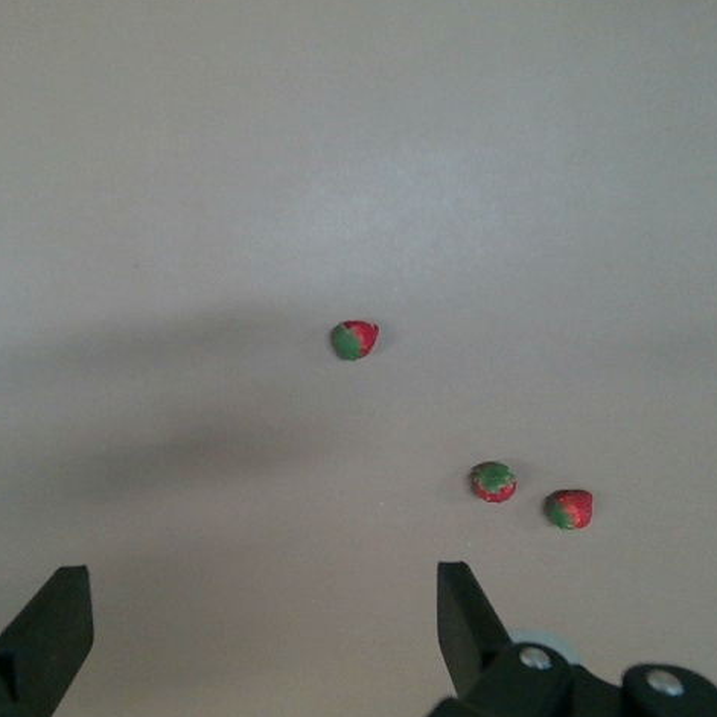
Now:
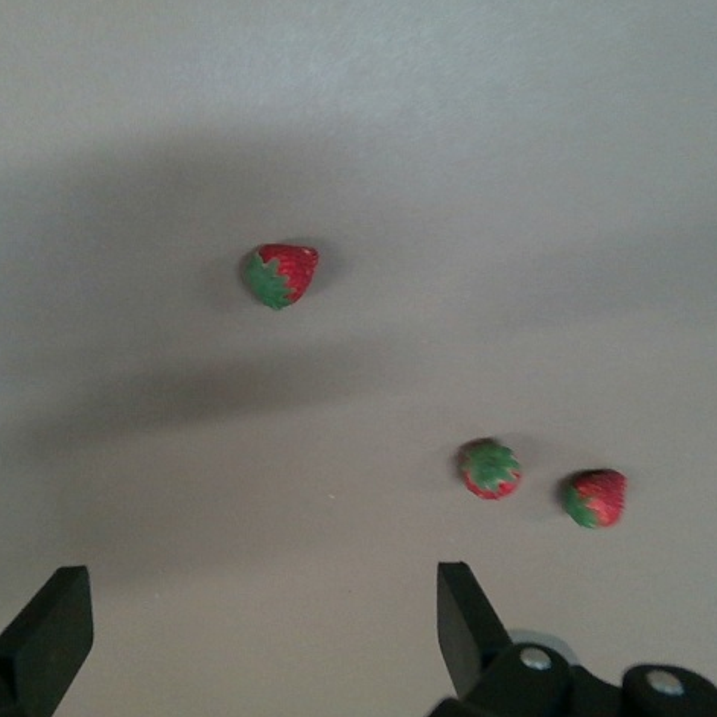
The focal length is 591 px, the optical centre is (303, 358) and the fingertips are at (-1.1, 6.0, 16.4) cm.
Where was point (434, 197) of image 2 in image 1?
[456, 294]
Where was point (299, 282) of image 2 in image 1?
[368, 342]
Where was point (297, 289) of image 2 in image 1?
[367, 347]
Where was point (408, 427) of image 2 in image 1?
[435, 451]
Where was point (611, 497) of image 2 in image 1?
[582, 504]
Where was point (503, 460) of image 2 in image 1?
[503, 472]
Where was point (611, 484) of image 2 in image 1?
[583, 497]
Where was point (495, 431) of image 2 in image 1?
[498, 457]
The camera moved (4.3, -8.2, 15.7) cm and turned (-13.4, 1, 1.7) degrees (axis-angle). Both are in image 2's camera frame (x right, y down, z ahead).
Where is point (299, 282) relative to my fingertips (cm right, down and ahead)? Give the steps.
Match in image 1: (368, 342)
Lens distortion: small
With the camera's turn undone = (368, 342) rotated by (13.4, -1, -1.7) degrees = (357, 198)
Shift in y = 198 − 282 = -84 px
Pixels from centre = 198 − 358 = -160 px
Depth = (focal length × move down − pixels from centre × move ahead) ÷ shift = (591 × (-8.2) − (-160) × 15.7) ÷ (-84) = (-4846.2 − (-2512)) ÷ (-84) = -2334.2 ÷ (-84) = 27.8 cm
Right of the camera = (x − centre x) × depth ÷ focal length = (299 − 303) × 27.8 ÷ 591 = -0.2 cm
Down from the camera = (y − centre y) × depth ÷ focal length = (282 − 358) × 27.8 ÷ 591 = -3.6 cm
Offset = (right, down, depth) − fingertips = (-0.2, -3.6, 27.8) − (-1.1, 6.0, 16.4) = (0.9, -9.6, 11.4) cm
If I closed now, would that point be between the fingertips? no
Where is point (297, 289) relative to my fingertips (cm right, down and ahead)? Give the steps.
Match in image 1: (367, 347)
Lens distortion: small
With the camera's turn undone = (367, 347) rotated by (13.4, -1, -1.7) degrees = (356, 204)
Shift in y = 204 − 289 = -85 px
Pixels from centre = 204 − 358 = -154 px
Depth = (focal length × move down − pixels from centre × move ahead) ÷ shift = (591 × (-8.2) − (-154) × 15.7) ÷ (-85) = (-4846.2 − (-2417.8)) ÷ (-85) = -2428.4 ÷ (-85) = 28.6 cm
Right of the camera = (x − centre x) × depth ÷ focal length = (297 − 303) × 28.6 ÷ 591 = -0.3 cm
Down from the camera = (y − centre y) × depth ÷ focal length = (289 − 358) × 28.6 ÷ 591 = -3.3 cm
Offset = (right, down, depth) − fingertips = (-0.3, -3.3, 28.6) − (-1.1, 6.0, 16.4) = (0.8, -9.3, 12.2) cm
If I closed now, would that point be between the fingertips? no
